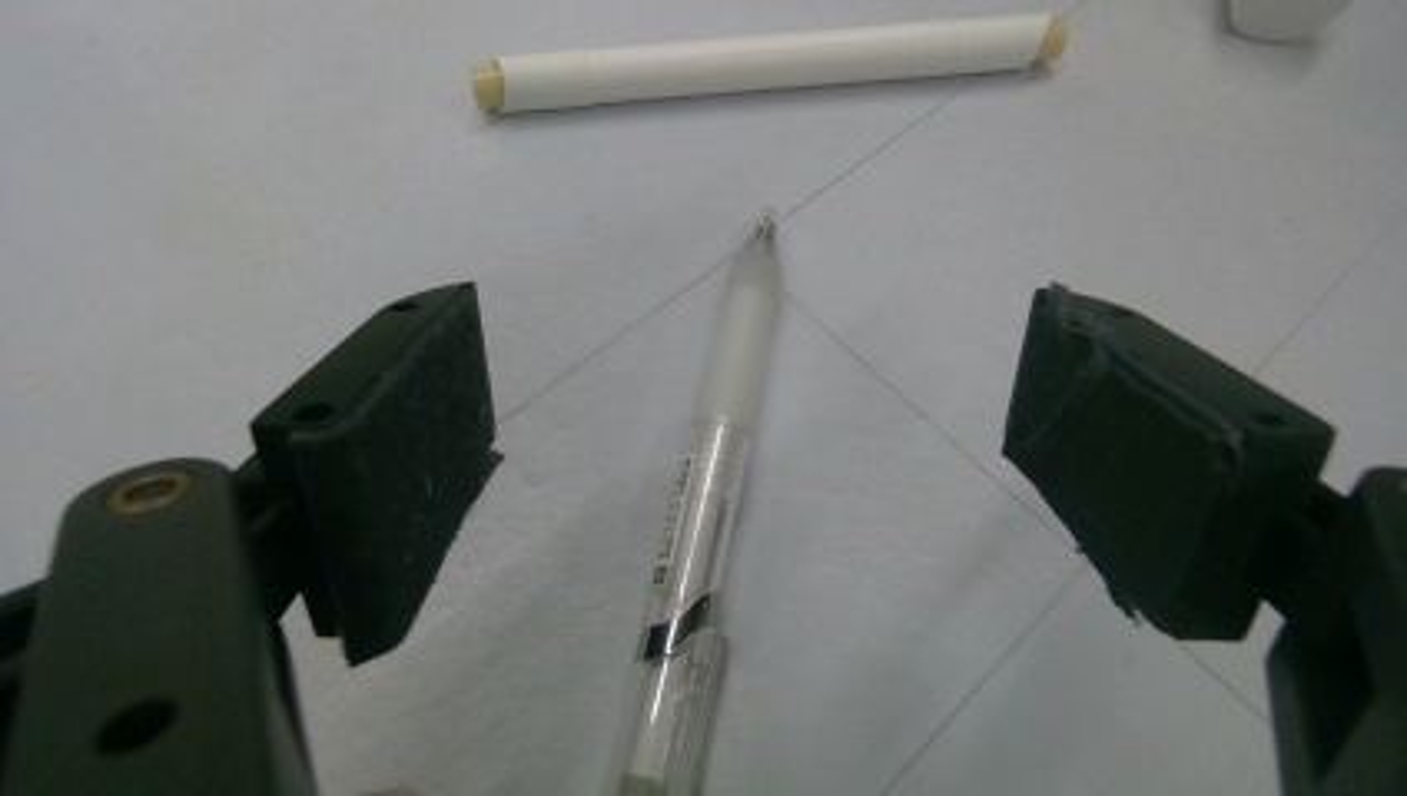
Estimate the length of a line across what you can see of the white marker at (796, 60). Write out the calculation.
True size ~ 14.4 cm
Opposite edges: (476, 87), (1062, 38)
Apparent size = sqrt((1062 - 476)**2 + (87 - 38)**2) = 588 px
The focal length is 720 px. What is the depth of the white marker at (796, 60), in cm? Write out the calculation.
Distance = focal length * true size / apparent size = 720 * 14.4 / 588 = 17.6 cm
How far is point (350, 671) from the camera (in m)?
0.120
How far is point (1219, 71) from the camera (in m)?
0.184
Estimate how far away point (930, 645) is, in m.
0.121
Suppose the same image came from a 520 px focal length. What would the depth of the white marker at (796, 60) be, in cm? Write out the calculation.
Distance = focal length * true size / apparent size = 520 * 14.4 / 588 = 12.7 cm
